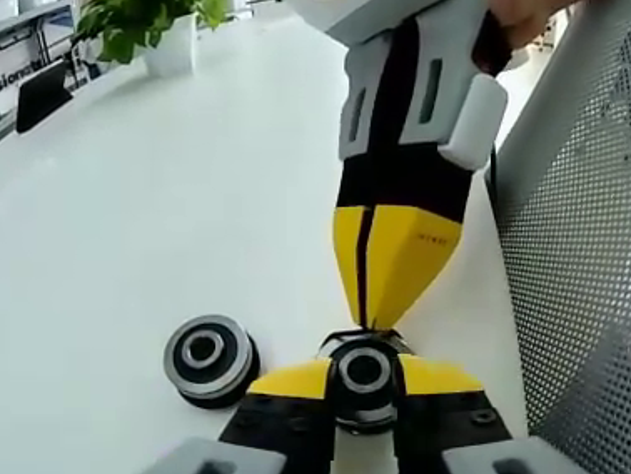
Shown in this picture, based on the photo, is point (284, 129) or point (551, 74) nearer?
point (551, 74)

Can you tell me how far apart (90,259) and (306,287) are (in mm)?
179

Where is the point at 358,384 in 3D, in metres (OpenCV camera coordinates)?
(0.013, 0.053, 0.119)

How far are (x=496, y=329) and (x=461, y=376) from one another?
68mm

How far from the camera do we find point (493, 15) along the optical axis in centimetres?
10.1

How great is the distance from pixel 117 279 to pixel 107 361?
6.6 centimetres

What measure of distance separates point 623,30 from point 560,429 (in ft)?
0.728

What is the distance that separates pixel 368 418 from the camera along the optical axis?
0.116 m

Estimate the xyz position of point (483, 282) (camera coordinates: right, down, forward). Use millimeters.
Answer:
(87, 26, 170)

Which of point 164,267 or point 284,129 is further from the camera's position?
point 284,129

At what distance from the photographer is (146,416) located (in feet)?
0.460

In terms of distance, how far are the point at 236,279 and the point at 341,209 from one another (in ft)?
0.284

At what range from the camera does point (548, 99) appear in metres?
0.190

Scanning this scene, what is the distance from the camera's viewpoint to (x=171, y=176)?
315 millimetres

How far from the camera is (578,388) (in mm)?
110

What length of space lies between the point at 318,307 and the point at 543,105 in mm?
200

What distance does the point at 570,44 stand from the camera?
0.166 metres

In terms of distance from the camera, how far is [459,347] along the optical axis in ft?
0.477

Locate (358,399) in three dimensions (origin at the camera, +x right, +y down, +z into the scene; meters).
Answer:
(0.013, 0.059, 0.117)

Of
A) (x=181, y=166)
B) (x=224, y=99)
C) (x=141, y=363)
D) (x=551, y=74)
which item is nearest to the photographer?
(x=141, y=363)

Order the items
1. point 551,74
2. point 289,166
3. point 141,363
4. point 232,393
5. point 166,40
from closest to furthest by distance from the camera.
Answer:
point 232,393 < point 141,363 < point 551,74 < point 289,166 < point 166,40

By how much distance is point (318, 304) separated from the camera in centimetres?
18.0

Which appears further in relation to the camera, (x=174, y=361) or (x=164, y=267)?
(x=164, y=267)
